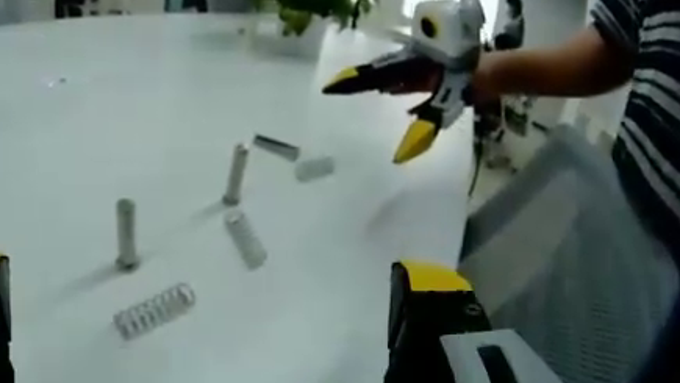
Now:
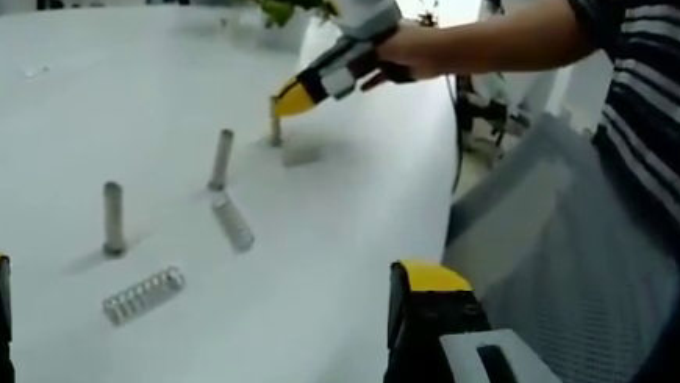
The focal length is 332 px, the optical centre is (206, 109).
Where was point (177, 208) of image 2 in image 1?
[190, 223]
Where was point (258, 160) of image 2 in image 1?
[272, 173]
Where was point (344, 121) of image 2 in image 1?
[360, 132]
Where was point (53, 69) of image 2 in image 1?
[70, 79]
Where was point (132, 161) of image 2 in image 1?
[145, 173]
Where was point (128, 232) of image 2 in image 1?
[141, 246]
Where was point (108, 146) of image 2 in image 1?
[123, 159]
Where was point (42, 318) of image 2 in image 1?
[53, 330]
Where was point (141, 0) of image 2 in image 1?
[159, 7]
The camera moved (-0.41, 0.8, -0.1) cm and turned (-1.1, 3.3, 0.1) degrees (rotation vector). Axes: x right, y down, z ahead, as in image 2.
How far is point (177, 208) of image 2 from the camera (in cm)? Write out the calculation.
Match in image 1: (190, 223)
Lens distortion: small
Without the rotation = (190, 223) rotated by (1.1, -3.3, -0.1) degrees = (171, 216)
Disparity in y = 216 - 208 = 8 px, too small to triangulate
Depth by eye ≈ 26.6 cm
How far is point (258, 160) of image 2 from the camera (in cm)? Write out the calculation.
Match in image 1: (272, 173)
Lens distortion: small
Without the rotation = (272, 173) rotated by (1.1, -3.3, -0.1) degrees = (252, 166)
Disparity in x = 252 - 258 = -6 px, too small to triangulate
Depth by eye ≈ 35.4 cm
